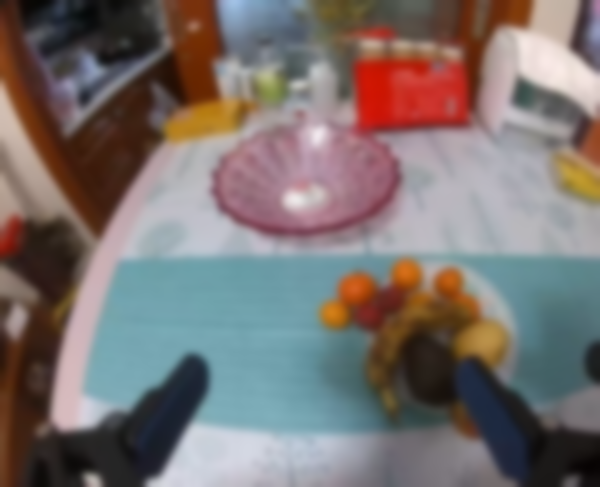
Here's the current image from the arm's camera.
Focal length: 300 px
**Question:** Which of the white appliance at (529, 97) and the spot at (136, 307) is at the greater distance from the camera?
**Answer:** The white appliance at (529, 97).

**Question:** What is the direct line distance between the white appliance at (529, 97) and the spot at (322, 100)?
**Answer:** Approx. 18.9 in.

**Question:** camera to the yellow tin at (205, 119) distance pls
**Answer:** Approx. 24.3 in.

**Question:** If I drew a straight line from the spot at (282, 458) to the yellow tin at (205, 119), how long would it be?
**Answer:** Approx. 25.9 in.

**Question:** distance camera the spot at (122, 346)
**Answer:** Approx. 13.4 in.

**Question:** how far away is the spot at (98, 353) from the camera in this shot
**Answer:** Approx. 13.2 in.

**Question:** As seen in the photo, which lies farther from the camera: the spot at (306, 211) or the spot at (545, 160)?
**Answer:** The spot at (545, 160).

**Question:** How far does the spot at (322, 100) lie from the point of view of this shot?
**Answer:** Approx. 24.9 in.

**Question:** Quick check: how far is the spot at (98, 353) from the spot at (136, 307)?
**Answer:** Approx. 3.7 in.

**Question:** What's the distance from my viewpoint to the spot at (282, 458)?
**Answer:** Approx. 9.7 in.

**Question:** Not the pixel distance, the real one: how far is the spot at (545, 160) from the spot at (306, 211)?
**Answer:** Approx. 24.7 in.

